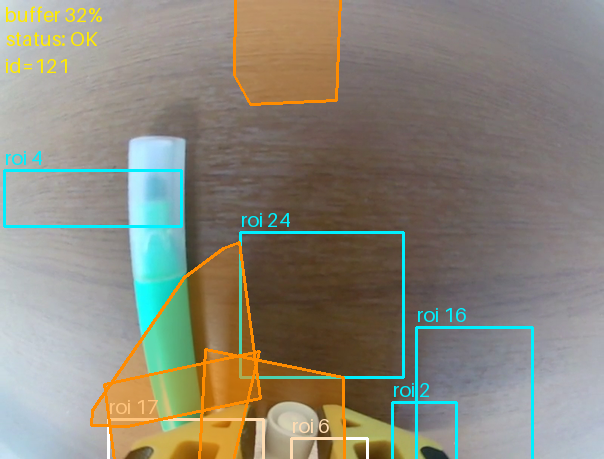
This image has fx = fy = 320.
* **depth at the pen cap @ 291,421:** 8.0 centimeters
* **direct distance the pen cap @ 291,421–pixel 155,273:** 5.4 centimeters
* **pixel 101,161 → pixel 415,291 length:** 10.2 centimeters
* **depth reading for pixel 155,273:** 7.5 centimeters
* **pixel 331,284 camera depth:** 8.3 centimeters
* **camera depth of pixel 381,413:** 9.0 centimeters
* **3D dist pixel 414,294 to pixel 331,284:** 2.3 centimeters
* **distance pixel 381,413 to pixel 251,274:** 6.0 centimeters
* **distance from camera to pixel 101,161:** 8.4 centimeters
